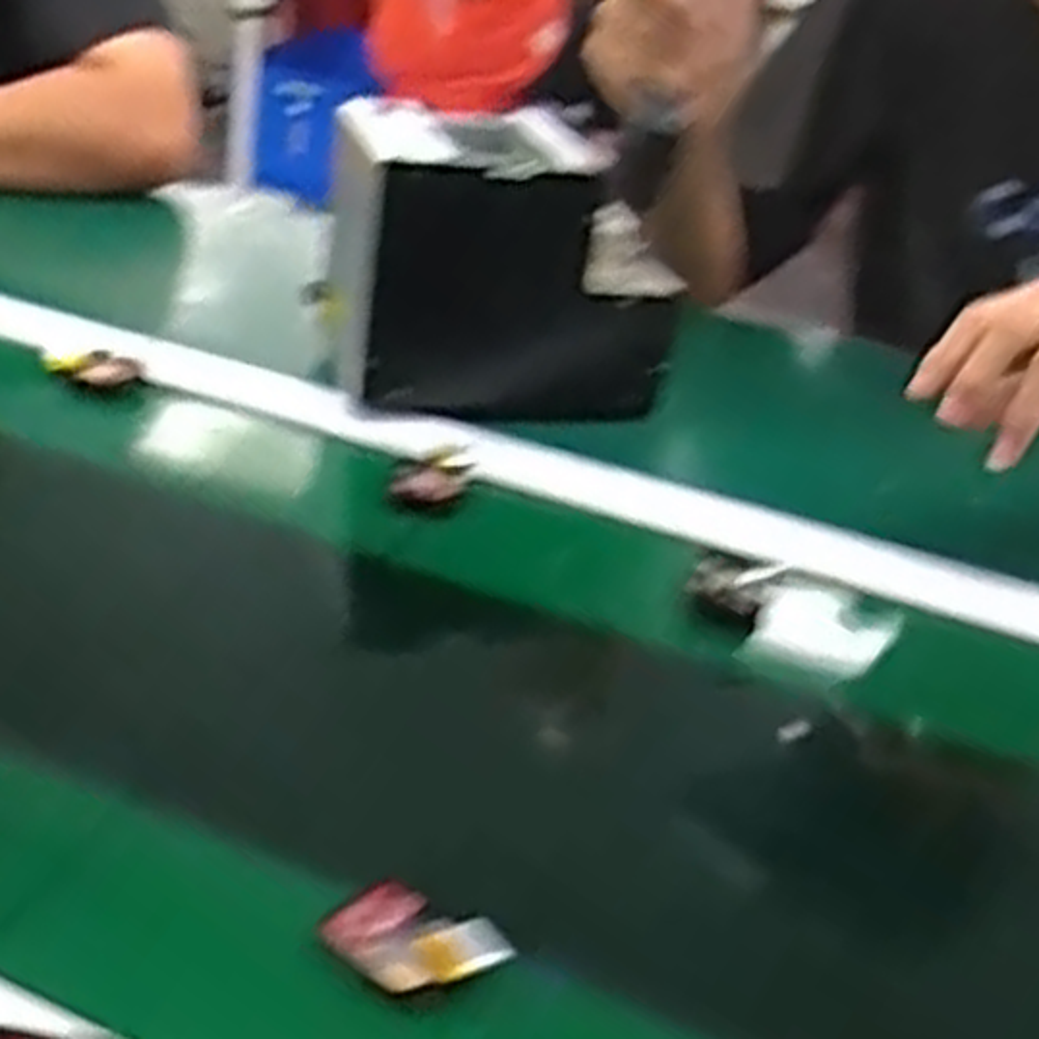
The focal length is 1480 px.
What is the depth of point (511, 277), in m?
0.779
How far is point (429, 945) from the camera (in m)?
0.464
